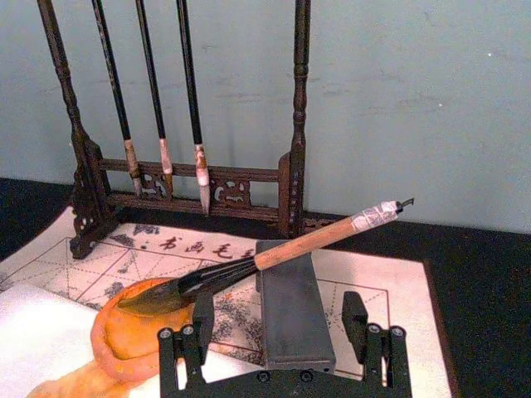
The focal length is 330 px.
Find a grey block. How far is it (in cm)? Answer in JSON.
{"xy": [295, 336], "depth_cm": 21.2}
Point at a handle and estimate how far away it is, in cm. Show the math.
Pixel: (380, 215)
Edges: (256, 265), (401, 205)
Apparent size = √((401 - 256)² + (265 - 205)²) = 157 px
Real size ≈ 11.9 cm
Distance from the camera = focal length · real size / apparent size = 330 · 11.9 / 157 = 25.0 cm
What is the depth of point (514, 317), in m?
0.292
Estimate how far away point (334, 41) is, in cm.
36.8
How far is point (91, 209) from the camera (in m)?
0.397
